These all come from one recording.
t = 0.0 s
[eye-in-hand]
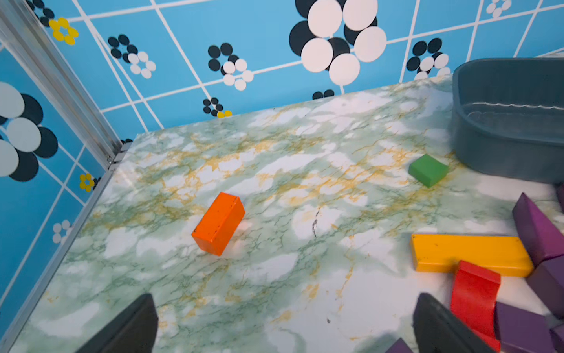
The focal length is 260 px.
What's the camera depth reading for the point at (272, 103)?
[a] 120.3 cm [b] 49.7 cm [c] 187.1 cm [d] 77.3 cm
[b] 49.7 cm
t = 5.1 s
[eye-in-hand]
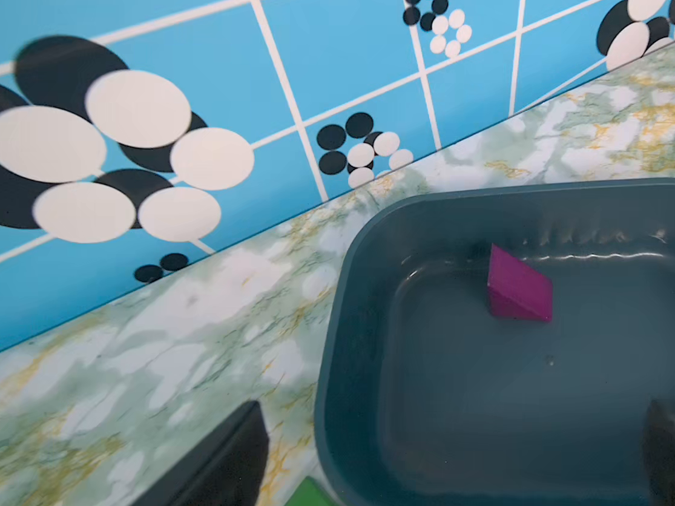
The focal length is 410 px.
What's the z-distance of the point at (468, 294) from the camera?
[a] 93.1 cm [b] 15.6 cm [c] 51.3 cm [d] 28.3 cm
[d] 28.3 cm
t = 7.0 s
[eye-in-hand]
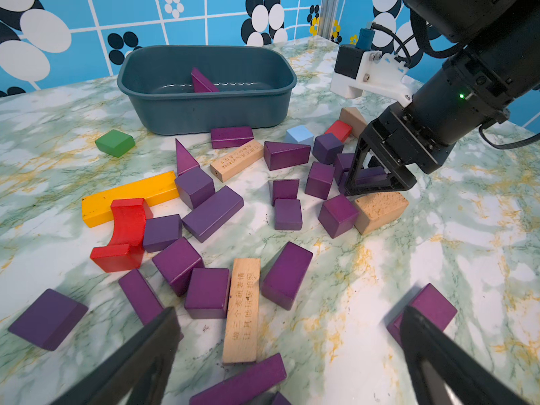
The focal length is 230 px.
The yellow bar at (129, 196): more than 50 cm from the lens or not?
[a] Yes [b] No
[b] No
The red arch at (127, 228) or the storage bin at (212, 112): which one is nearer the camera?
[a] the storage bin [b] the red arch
[b] the red arch
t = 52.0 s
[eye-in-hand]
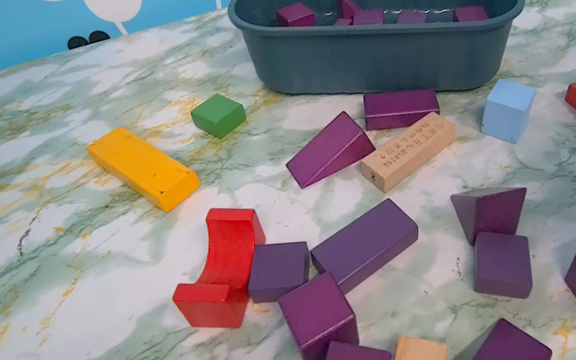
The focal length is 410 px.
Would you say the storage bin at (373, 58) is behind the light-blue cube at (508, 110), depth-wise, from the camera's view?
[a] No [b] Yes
[b] Yes
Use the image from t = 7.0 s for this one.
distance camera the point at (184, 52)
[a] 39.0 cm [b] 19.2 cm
[a] 39.0 cm
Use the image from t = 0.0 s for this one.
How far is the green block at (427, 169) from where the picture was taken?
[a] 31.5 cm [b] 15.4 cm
[a] 31.5 cm
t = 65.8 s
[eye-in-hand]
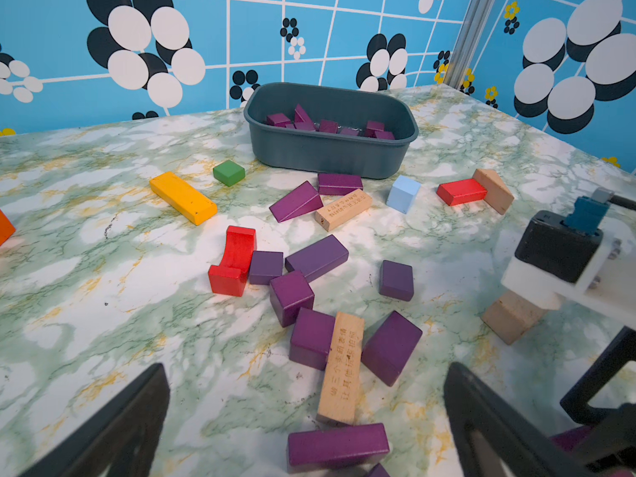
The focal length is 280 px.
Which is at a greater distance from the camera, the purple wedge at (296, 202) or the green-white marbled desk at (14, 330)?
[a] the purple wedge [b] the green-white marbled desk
[a] the purple wedge
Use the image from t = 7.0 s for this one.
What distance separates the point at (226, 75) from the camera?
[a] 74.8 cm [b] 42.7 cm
[b] 42.7 cm
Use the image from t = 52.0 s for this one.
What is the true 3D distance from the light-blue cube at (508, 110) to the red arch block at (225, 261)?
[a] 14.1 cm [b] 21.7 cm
[b] 21.7 cm
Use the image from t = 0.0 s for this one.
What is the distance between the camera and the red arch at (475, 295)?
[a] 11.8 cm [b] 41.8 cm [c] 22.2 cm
[c] 22.2 cm
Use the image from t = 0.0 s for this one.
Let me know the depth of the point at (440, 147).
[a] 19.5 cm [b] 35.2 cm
[b] 35.2 cm
